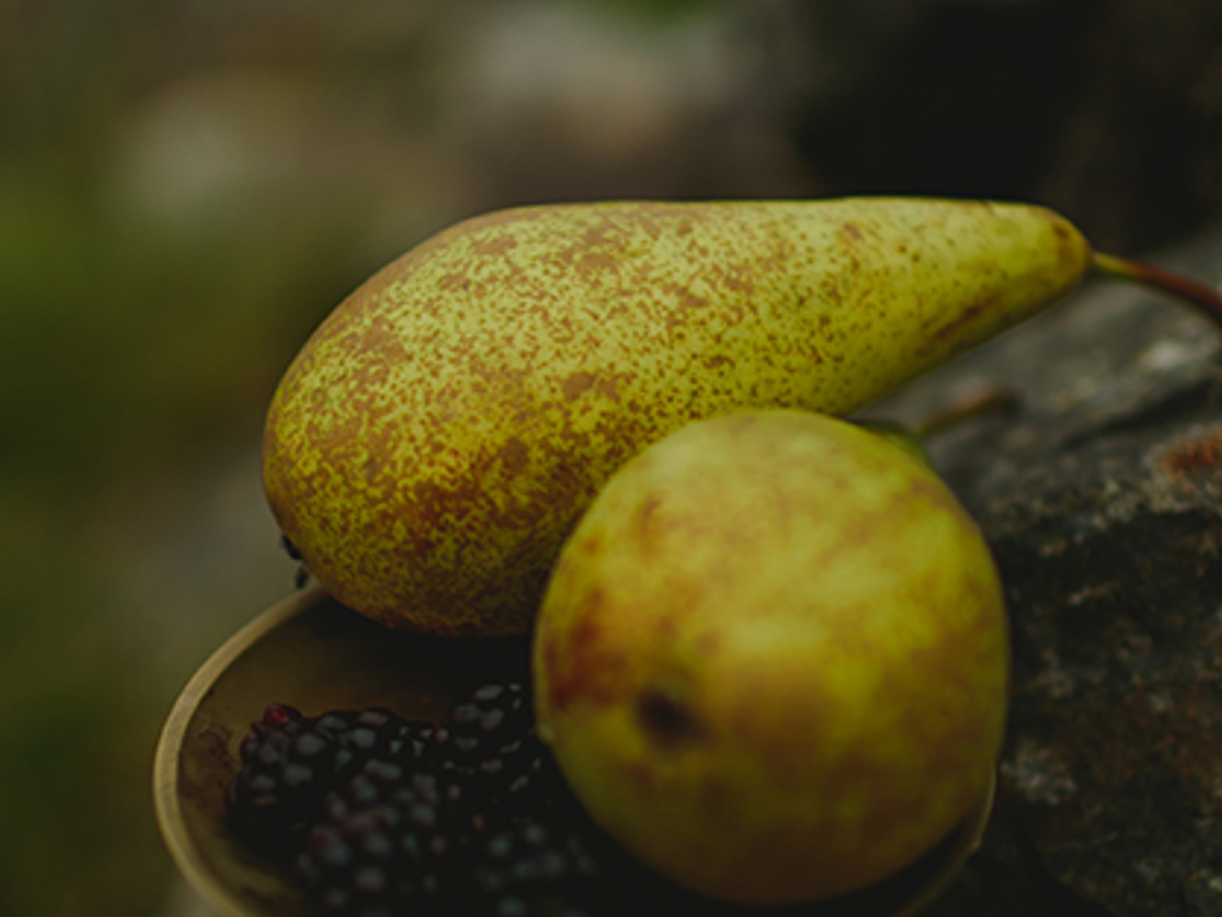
[INFO] gripper opening for the round yellow pear seen at x=775, y=654: 6.1cm.
[INFO] distance from camera to the pear seen at x=608, y=367: 29.8cm.
